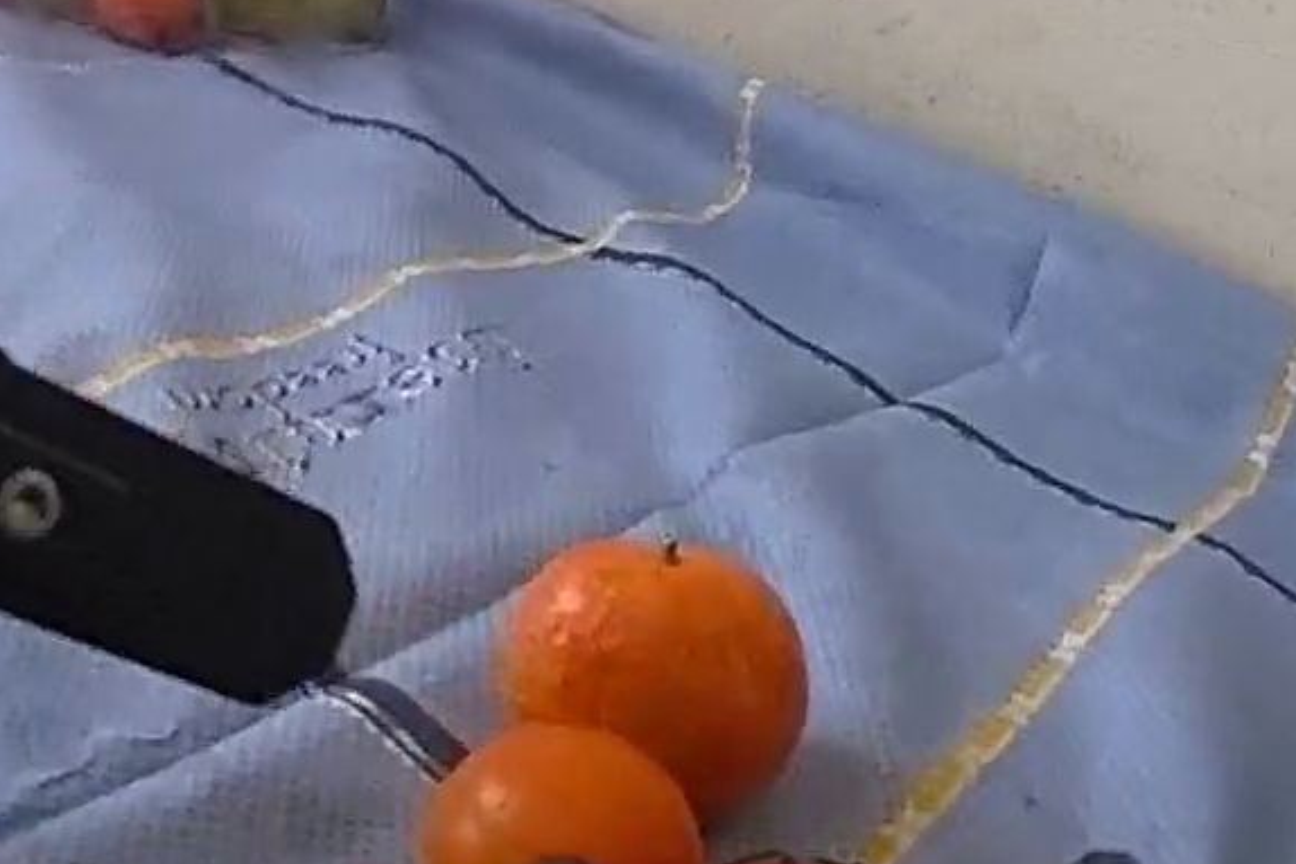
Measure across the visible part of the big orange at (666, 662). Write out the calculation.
Actual size: about 4.0 cm
Edges: (525, 584), (801, 738)
Size in the image = sqrt((801 - 525)^2 + (738 - 584)^2) = 316 px
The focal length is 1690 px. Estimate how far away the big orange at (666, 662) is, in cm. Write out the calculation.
Distance = focal length * actual size / size in the image = 1690 * 4.0 / 316 = 21.4 cm
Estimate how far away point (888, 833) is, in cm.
22.5
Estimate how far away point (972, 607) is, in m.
0.281
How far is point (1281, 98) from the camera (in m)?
0.395
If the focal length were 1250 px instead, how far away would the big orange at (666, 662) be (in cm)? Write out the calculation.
Distance = focal length * actual size / size in the image = 1250 * 4.0 / 316 = 15.8 cm
